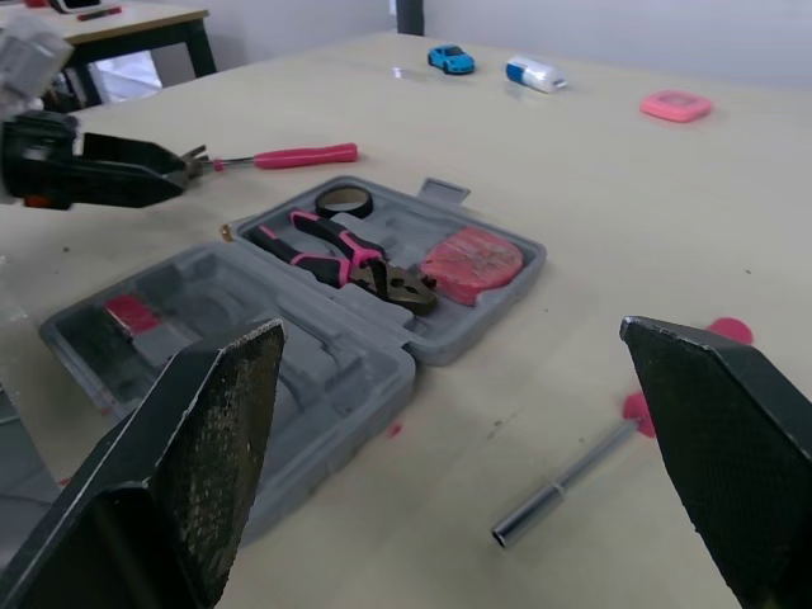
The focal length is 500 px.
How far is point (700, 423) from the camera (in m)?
0.076
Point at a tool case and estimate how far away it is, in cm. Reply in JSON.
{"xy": [353, 348], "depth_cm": 26.3}
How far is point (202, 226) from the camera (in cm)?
41.2
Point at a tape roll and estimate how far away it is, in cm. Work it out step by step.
Position in the image: (343, 199)
Endpoints: (316, 201), (372, 201)
Apparent size = 372 - 316 = 56 px
True size ≈ 4.4 cm
Depth = focal length × true size / apparent size = 500 × 4.4 / 56 = 39.3 cm
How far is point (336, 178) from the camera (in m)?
0.411
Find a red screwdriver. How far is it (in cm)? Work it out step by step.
Position in the image: (345, 152)
Endpoints: (211, 166), (356, 151)
Apparent size = √((356 - 211)² + (166 - 151)²) = 146 px
True size ≈ 14.4 cm
Depth = focal length × true size / apparent size = 500 × 14.4 / 146 = 49.3 cm
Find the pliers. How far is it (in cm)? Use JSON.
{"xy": [364, 267], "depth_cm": 31.4}
